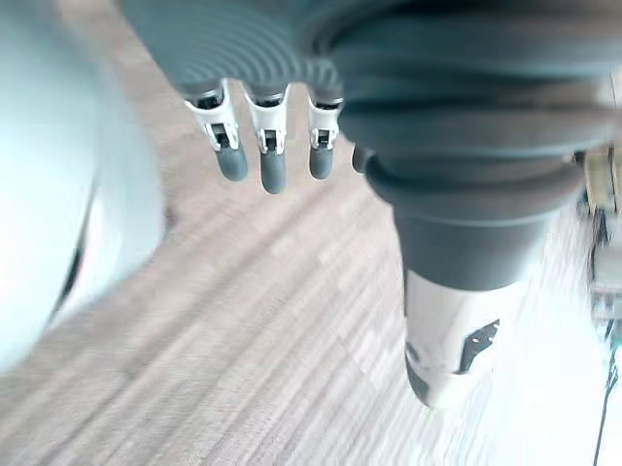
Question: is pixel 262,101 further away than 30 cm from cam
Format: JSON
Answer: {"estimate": false}

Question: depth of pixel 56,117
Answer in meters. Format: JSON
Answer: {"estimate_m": 0.13}

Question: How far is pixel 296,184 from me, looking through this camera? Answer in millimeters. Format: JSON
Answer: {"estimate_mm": 669}

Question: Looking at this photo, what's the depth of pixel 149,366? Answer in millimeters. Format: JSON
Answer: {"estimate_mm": 478}

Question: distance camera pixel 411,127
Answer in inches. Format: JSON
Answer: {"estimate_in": 2}

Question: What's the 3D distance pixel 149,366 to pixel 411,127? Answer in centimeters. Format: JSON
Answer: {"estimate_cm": 56}

